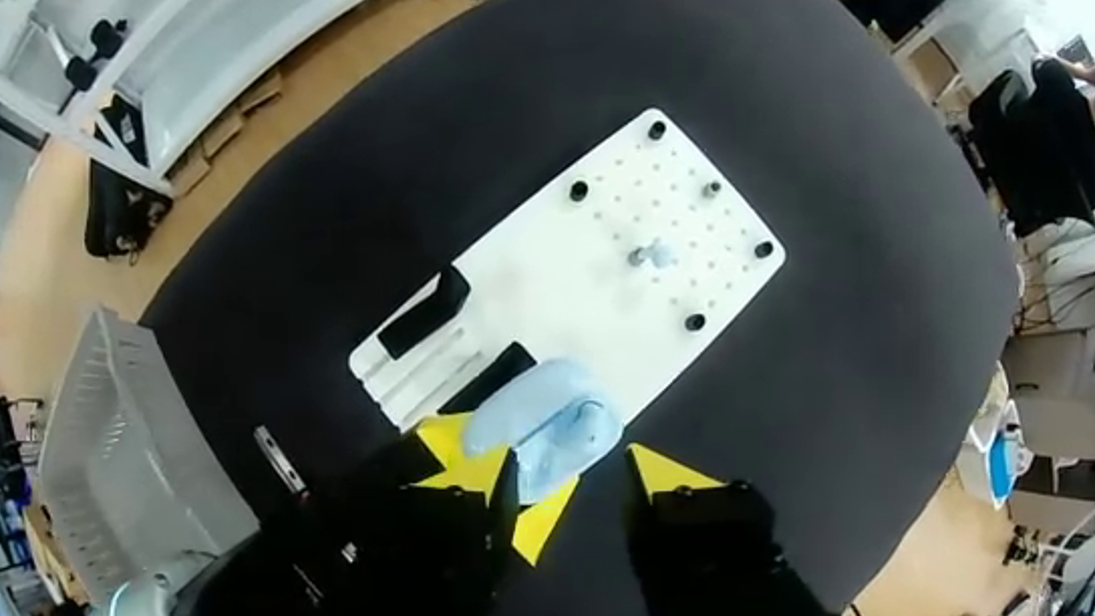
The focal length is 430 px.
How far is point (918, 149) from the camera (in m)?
0.363
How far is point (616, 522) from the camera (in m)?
0.270
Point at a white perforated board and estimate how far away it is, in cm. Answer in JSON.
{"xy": [556, 286], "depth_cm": 28.3}
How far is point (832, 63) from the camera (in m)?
0.360
